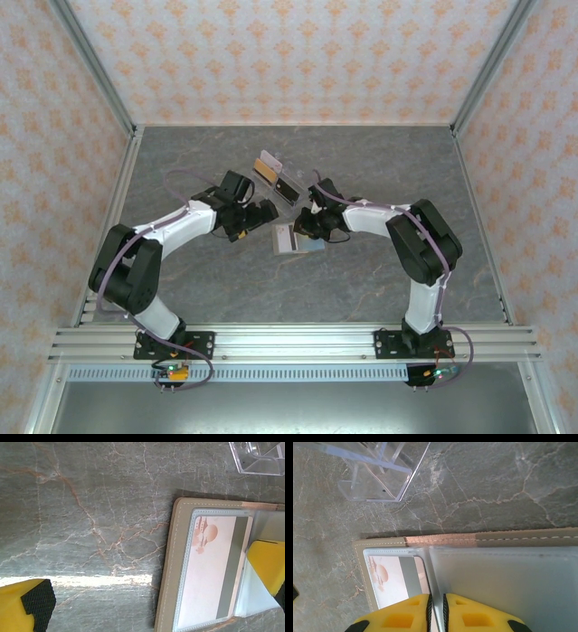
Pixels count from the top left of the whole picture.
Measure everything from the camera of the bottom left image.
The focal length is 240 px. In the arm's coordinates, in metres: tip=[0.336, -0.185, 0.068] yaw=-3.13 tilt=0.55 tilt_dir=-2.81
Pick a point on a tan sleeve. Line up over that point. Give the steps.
Tan sleeve: pixel (168, 587)
Where the gripper would land: (121, 538)
Error right in the picture: about 0.028 m
Error up in the picture: about -0.040 m
Picture right, in the arm's axes = (cos(yaw), sin(yaw)) = (cos(-3.13), sin(-3.13)) = (-1.000, -0.012)
Picture up, in the arm's axes = (-sin(yaw), cos(yaw)) = (0.012, -1.000)
Move = error right * picture right + error up * picture up = 0.028 * (-1.000, -0.012) + (-0.040) * (0.012, -1.000) = (-0.028, 0.040) m
Goal = tip + move = (0.336, -0.185) + (-0.028, 0.040) = (0.308, -0.145) m
Distance to move = sqrt((-0.028)^2 + 0.040^2) = 0.049 m
Lined up already (within 0.02 m)? 0.049 >= 0.02, so no
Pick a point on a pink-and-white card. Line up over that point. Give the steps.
Pink-and-white card: pixel (209, 568)
Where the gripper would land: (121, 538)
Error right in the picture: about 0.061 m
Error up in the picture: about -0.036 m
Picture right, in the arm's axes = (cos(yaw), sin(yaw)) = (cos(-3.13), sin(-3.13)) = (-1.000, -0.012)
Picture up, in the arm's axes = (-sin(yaw), cos(yaw)) = (0.012, -1.000)
Move = error right * picture right + error up * picture up = 0.061 * (-1.000, -0.012) + (-0.036) * (0.012, -1.000) = (-0.061, 0.035) m
Goal = tip + move = (0.336, -0.185) + (-0.061, 0.035) = (0.275, -0.150) m
Distance to move = sqrt((-0.061)^2 + 0.035^2) = 0.070 m
Lined up already (within 0.02 m)? 0.070 >= 0.02, so no
